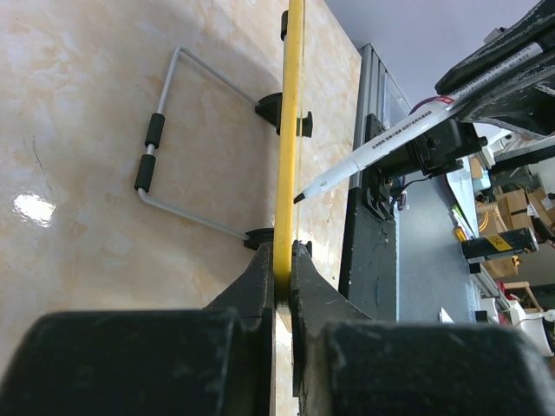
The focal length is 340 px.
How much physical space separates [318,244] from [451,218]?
0.57m

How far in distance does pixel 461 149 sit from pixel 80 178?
43.3 cm

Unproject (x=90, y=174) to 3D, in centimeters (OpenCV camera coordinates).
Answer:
(-12.3, -2.2, 21.5)

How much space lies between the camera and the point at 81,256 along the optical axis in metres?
0.20

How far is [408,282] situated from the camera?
54.0 cm

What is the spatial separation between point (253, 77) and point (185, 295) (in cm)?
24.9

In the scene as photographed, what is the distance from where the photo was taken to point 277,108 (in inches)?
14.15

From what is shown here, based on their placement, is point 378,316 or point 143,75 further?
point 378,316

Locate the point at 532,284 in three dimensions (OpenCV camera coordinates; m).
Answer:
(2.582, 0.787, 3.457)

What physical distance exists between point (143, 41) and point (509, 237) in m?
0.80

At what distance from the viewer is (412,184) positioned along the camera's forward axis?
0.68 m

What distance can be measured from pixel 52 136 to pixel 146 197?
0.07 m

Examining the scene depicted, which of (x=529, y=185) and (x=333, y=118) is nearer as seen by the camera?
(x=333, y=118)

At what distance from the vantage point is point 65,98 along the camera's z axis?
21.5cm

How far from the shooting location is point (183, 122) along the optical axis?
0.28 metres

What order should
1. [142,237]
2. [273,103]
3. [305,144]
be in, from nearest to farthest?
1. [142,237]
2. [273,103]
3. [305,144]

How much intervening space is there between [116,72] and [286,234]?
0.22 m

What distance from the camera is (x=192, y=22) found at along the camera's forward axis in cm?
32.1

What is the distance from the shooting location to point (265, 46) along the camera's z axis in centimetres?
41.0

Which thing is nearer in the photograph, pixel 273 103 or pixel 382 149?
pixel 382 149

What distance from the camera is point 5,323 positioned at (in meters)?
0.17

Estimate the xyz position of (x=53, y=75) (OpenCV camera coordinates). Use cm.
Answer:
(-14.6, -8.5, 21.3)

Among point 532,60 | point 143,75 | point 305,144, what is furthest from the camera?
point 305,144
